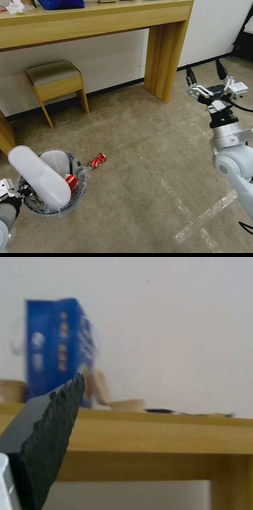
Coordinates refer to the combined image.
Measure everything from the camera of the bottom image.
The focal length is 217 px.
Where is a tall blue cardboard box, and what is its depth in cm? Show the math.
Pixel: (57, 348)
Opposite edges: (25, 348), (93, 348)
Apparent size = 93 - 25 = 68 px
Actual size ≈ 23.8 cm
Depth = focal length * actual size / apparent size = 217 * 23.8 / 68 = 76.0 cm
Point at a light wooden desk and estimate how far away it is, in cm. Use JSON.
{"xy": [121, 435], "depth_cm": 61.6}
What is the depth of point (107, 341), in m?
1.108
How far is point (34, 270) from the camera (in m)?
1.080
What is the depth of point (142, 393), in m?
1.110
